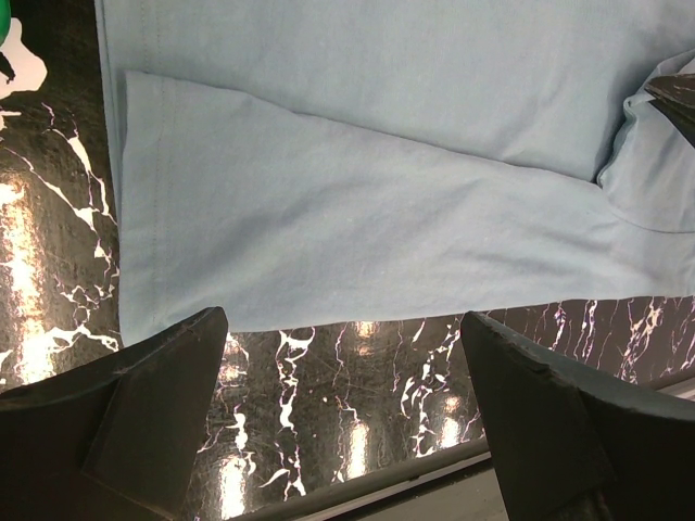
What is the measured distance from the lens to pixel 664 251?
1.598 ft

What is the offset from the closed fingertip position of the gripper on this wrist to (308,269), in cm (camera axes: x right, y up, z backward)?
(-2.4, 1.6, -12.7)

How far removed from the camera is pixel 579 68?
13.93 inches

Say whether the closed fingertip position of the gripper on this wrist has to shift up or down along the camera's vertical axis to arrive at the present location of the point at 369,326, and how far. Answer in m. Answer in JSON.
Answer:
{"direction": "down", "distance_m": 0.027}

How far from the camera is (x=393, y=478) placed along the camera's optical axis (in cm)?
37.3

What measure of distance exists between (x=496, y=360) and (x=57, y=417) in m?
0.099

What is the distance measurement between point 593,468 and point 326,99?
23.9cm

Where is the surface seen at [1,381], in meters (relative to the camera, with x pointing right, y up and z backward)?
(-0.179, -0.060, -0.215)

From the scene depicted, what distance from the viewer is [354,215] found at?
0.285 meters

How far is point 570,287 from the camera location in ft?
1.353

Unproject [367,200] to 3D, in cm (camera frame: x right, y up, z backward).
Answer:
(1.2, 4.4, -28.7)

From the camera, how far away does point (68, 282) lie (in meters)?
0.219

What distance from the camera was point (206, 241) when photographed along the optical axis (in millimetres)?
243

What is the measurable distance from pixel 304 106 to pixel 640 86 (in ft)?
1.128

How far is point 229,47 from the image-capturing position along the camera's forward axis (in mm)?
226

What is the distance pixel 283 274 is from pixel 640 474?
22.6 centimetres

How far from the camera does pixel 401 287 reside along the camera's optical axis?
314mm

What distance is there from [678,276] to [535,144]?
324 millimetres

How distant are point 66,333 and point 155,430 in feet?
0.547

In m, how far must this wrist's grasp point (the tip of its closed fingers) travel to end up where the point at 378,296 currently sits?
0.159

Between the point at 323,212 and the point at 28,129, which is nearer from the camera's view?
the point at 28,129

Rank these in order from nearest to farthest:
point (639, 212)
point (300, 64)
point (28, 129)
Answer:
1. point (28, 129)
2. point (300, 64)
3. point (639, 212)

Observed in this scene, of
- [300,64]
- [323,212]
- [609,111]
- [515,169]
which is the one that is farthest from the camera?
[609,111]

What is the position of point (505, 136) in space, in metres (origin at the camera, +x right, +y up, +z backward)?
(0.124, 0.102, -0.333)

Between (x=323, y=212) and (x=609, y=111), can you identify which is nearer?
(x=323, y=212)

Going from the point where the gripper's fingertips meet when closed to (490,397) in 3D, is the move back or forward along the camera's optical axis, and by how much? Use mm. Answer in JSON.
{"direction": "back", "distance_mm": 29}

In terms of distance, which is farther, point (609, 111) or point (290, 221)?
point (609, 111)
